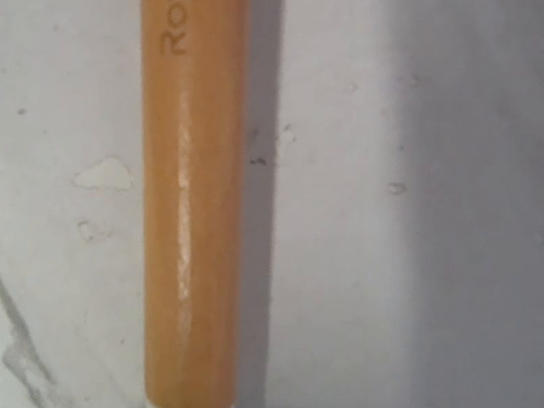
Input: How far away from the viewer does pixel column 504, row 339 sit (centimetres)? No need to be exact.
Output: 11
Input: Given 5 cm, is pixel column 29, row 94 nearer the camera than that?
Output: Nope
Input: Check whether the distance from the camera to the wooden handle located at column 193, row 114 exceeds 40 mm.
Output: Yep
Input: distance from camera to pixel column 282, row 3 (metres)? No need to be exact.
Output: 0.10
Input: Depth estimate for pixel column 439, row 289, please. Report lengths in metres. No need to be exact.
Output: 0.11
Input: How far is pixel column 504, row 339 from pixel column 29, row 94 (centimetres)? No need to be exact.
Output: 11
